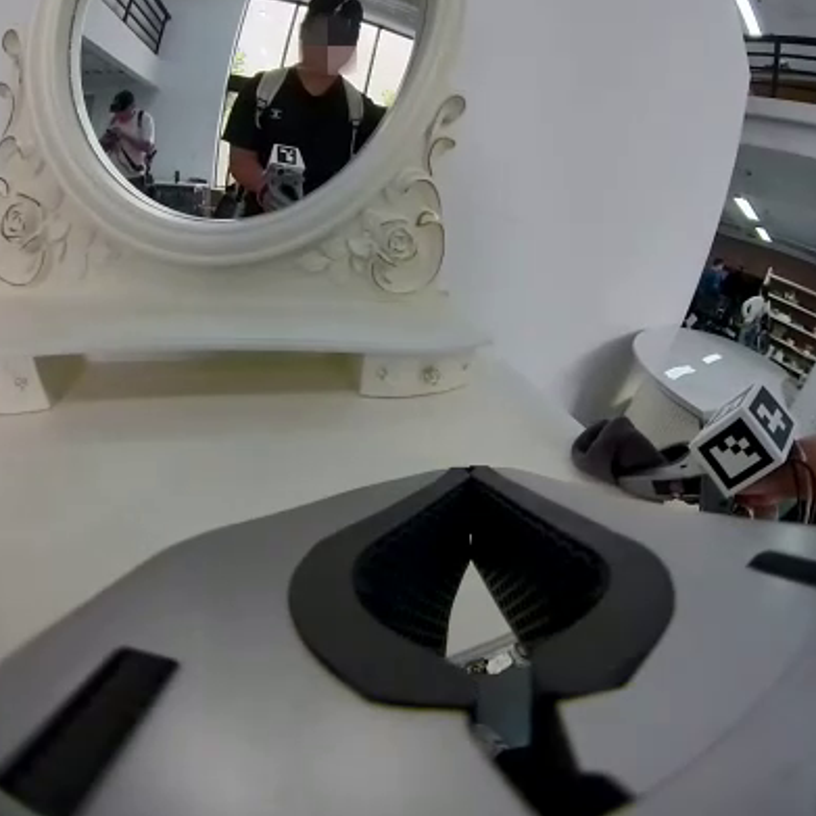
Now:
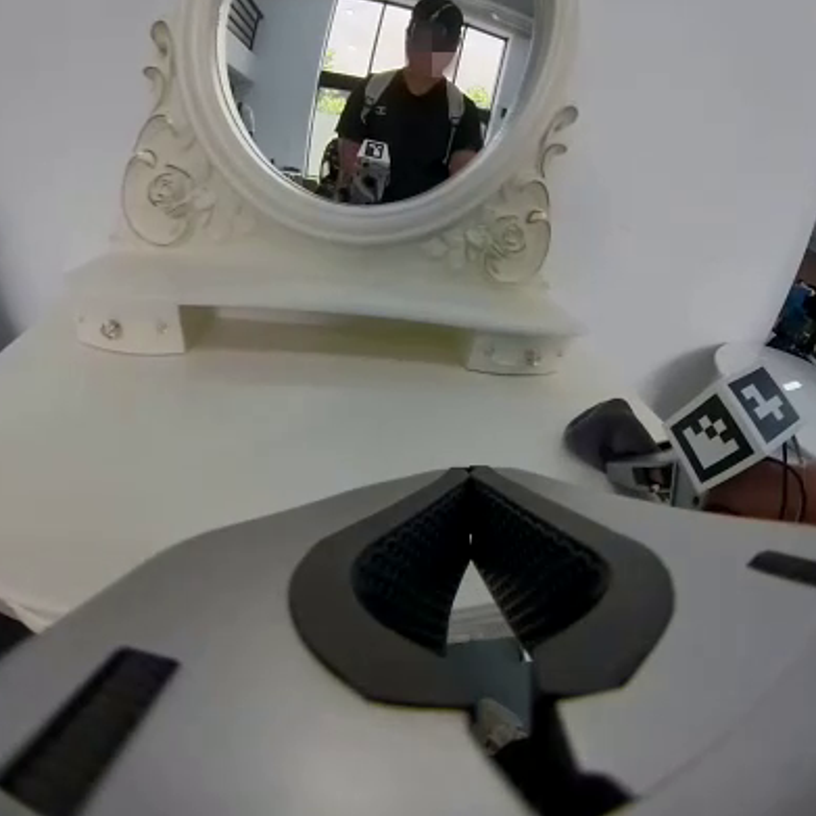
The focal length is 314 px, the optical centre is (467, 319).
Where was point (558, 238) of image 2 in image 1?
[452, 241]
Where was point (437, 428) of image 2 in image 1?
[324, 471]
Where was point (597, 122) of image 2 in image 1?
[489, 114]
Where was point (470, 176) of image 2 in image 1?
[348, 178]
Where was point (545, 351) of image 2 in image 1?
[446, 366]
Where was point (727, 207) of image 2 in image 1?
[632, 197]
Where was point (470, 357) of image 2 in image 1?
[362, 382]
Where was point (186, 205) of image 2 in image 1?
[39, 238]
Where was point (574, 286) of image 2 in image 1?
[478, 290]
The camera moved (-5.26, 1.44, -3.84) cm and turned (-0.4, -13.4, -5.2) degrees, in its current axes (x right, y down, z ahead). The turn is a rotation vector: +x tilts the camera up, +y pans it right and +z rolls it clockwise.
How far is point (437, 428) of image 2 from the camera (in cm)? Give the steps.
Match in image 1: (324, 471)
Lens distortion: too large to triangulate
Estimated depth ≈ 34.7 cm
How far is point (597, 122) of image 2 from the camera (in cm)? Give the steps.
Match in image 1: (489, 114)
Lens distortion: too large to triangulate
Estimated depth ≈ 46.2 cm
